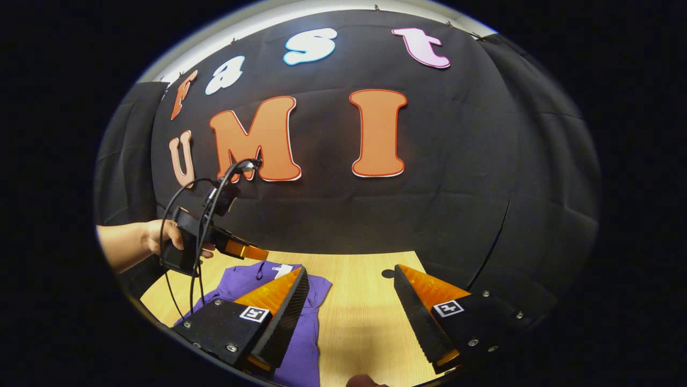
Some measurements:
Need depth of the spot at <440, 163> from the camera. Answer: approx. 0.490 metres
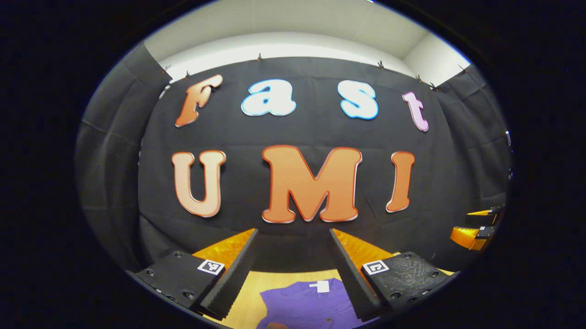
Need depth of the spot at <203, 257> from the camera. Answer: approx. 0.069 metres
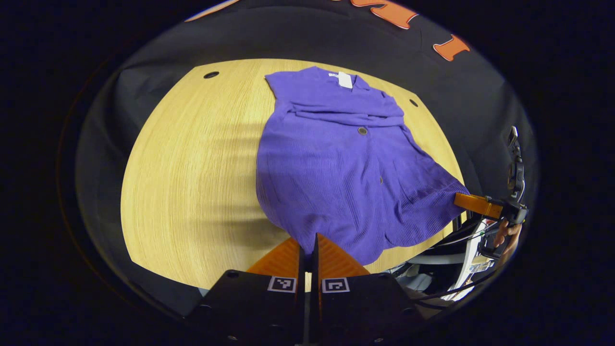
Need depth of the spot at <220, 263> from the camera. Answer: approx. 0.181 metres
